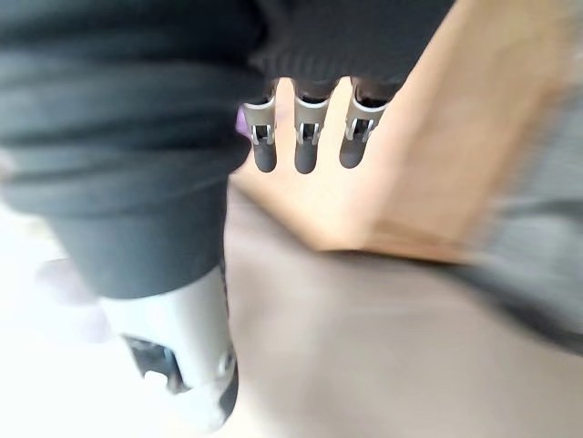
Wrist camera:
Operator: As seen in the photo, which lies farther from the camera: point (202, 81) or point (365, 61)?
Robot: point (365, 61)
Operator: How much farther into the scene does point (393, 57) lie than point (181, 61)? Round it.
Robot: 3 cm
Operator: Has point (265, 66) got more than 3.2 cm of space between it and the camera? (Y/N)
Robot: Y
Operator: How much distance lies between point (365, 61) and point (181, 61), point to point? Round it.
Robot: 5 cm
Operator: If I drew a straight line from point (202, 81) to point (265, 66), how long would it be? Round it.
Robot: 2 cm
